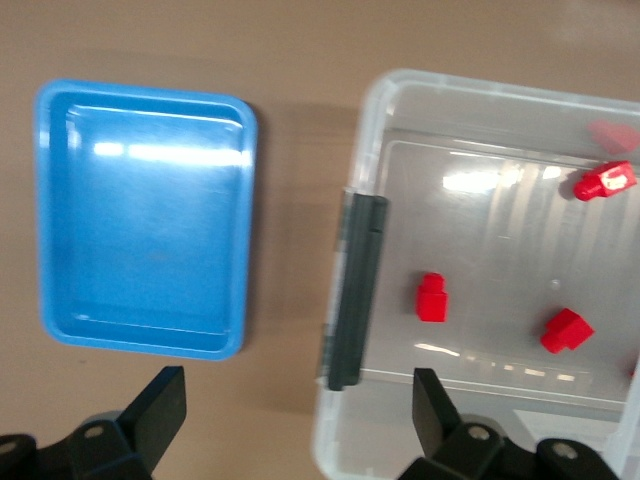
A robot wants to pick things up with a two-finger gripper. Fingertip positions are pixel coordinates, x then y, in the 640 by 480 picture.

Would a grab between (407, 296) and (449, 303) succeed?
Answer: Yes

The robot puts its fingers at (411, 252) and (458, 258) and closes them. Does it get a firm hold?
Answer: No

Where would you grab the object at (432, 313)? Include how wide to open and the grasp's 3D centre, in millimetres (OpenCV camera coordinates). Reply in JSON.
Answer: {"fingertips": [[404, 287], [454, 295]], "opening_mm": 66, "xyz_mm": [137, 60, 498]}

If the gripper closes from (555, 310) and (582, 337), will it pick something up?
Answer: Yes

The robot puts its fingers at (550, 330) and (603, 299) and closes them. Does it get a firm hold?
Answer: No

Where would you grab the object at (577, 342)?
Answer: [[533, 344], [587, 317]]

